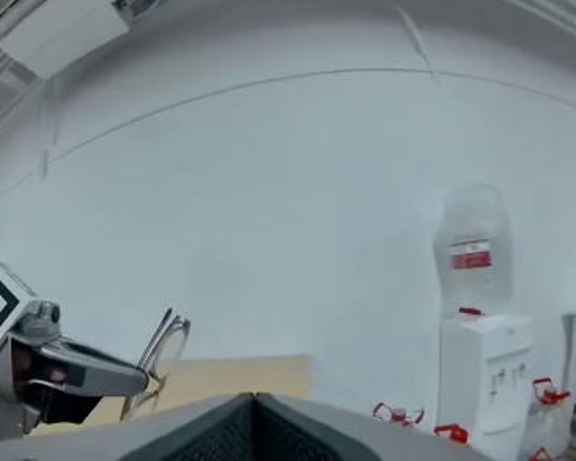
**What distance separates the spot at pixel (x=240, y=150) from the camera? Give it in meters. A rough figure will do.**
Its depth is about 1.17m.

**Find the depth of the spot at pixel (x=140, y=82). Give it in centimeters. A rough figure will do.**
135cm, roughly.

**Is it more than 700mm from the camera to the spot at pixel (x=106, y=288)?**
yes

